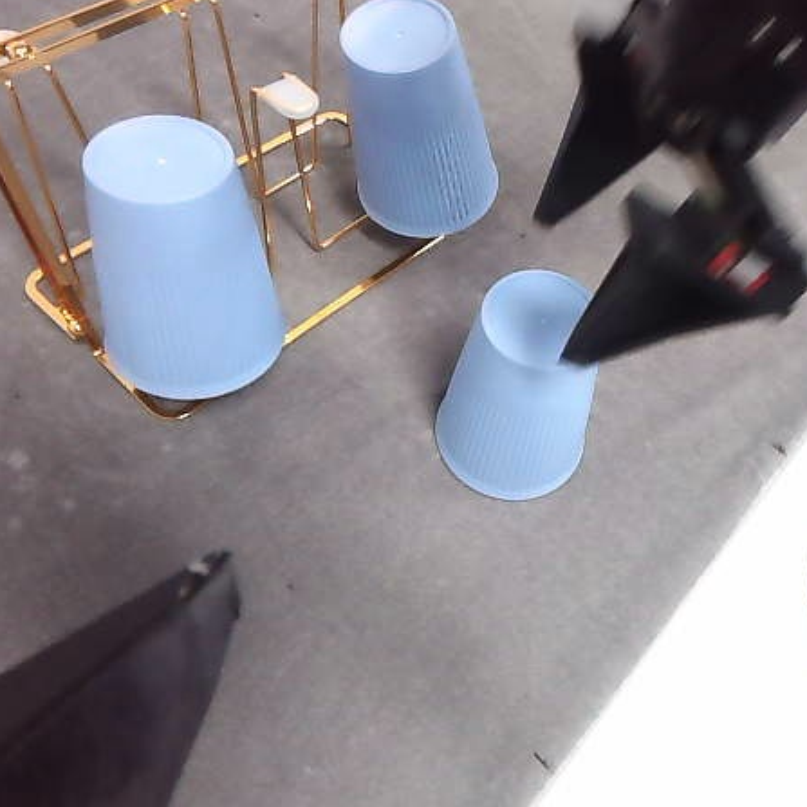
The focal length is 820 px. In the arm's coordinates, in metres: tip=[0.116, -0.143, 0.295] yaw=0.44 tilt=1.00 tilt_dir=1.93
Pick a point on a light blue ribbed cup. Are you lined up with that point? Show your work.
Light blue ribbed cup: pixel (194, 320)
Spot straight below the gripper: below the picture
Offset right in the picture ≈ -0.126 m
Offset up in the picture ≈ 0.183 m
Picture right, in the arm's axes = (cos(yaw), sin(yaw)) = (cos(0.44), sin(0.44)) = (0.905, 0.426)
Picture up, in the arm's axes = (-sin(yaw), cos(yaw)) = (-0.426, 0.905)
Move = offset right · picture right + offset up · picture up = -0.126 · (0.905, 0.426) + 0.183 · (-0.426, 0.905) = (-0.192, 0.112) m
New position = tip + move = (0.116, -0.143) + (-0.192, 0.112) = (-0.076, -0.031) m
Distance to move = √((-0.192)² + 0.112²) = 0.222 m
Lined up (within 0.02 m)? 0.222 ≥ 0.02, so no
